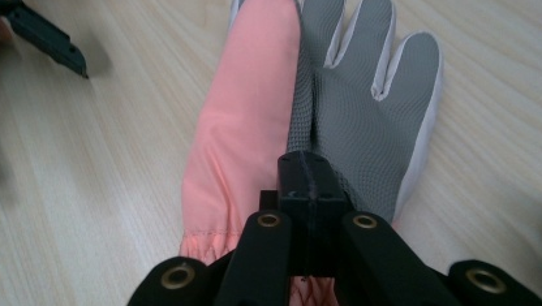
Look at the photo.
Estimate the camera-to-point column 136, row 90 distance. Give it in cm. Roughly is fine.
17 cm from the camera.
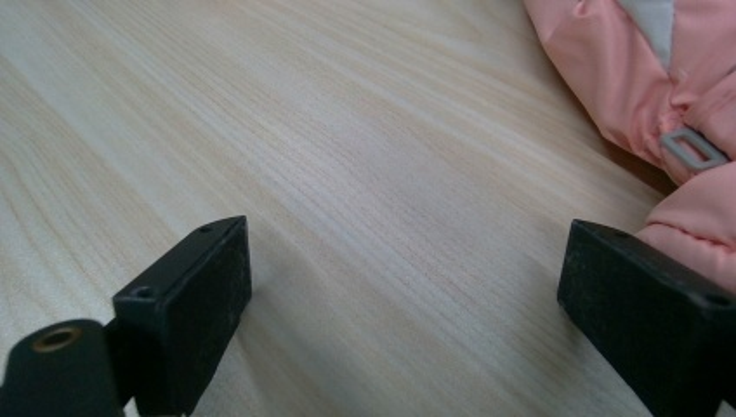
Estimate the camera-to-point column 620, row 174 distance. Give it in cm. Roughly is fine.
12 cm from the camera.
